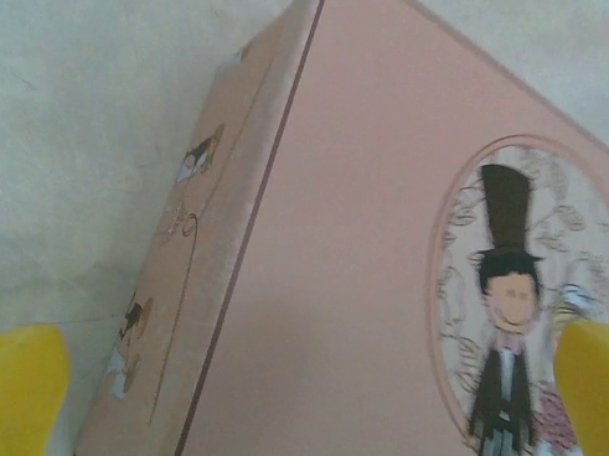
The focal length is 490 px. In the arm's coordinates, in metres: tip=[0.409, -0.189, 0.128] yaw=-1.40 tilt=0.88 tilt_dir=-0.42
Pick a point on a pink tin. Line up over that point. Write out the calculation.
Pink tin: at (390, 226)
Where the gripper would land: (255, 340)
Gap right in the picture ~ 0.040 m
Gap up in the picture ~ 0.028 m
Picture right, in the arm's axes = (cos(yaw), sin(yaw)) = (cos(-1.40), sin(-1.40)) = (0.170, -0.985)
Picture up, in the arm's axes = (-sin(yaw), cos(yaw)) = (0.985, 0.170)
Move = gap right * picture right + gap up * picture up = 0.040 * (0.170, -0.985) + 0.028 * (0.985, 0.170) = (0.034, -0.035) m
Goal = tip + move = (0.409, -0.189) + (0.034, -0.035) = (0.443, -0.224) m
Length of the move = sqrt(0.034**2 + (-0.035)**2) = 0.049 m
Lined up already (within 0.02 m)? 0.049 >= 0.02, so no
